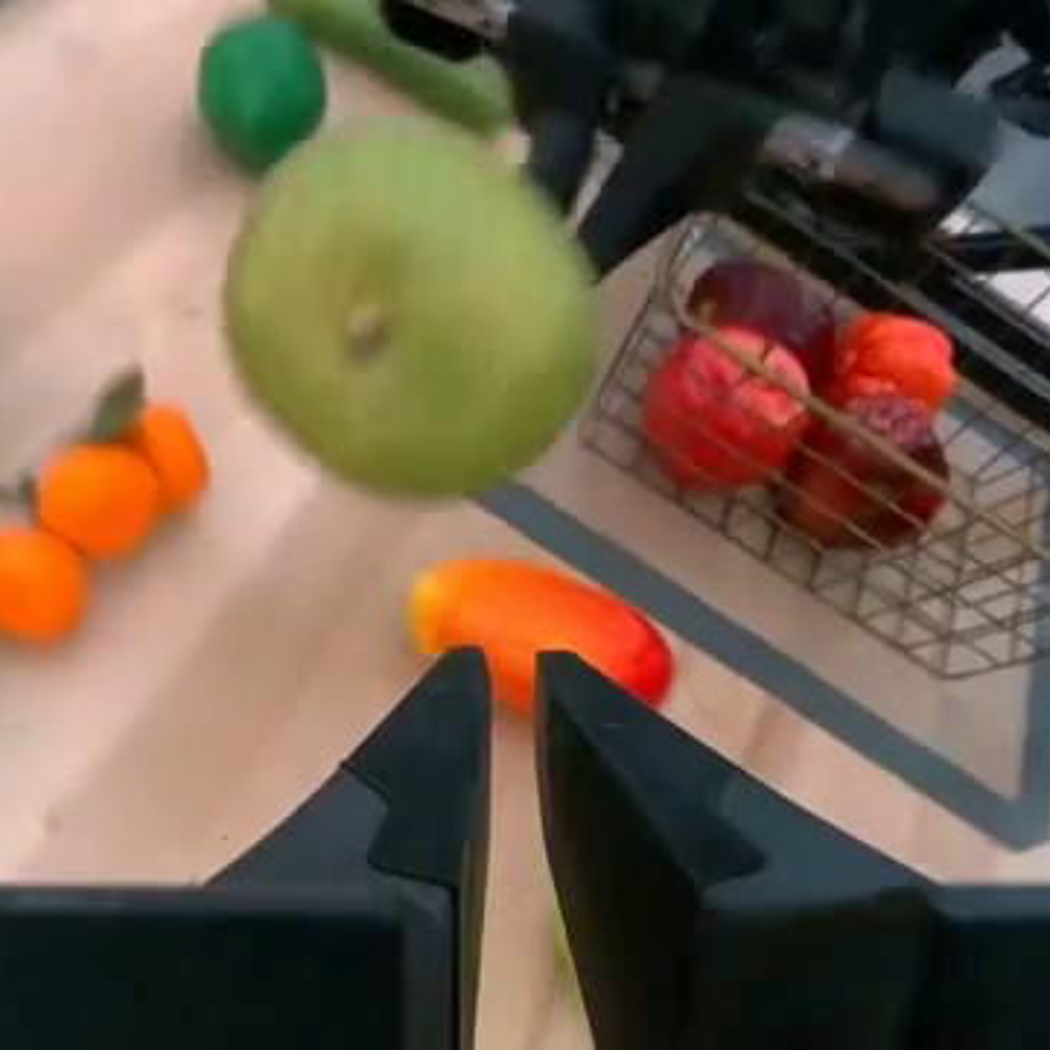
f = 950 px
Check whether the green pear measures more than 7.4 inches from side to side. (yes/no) no
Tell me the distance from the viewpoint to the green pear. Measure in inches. 7.0
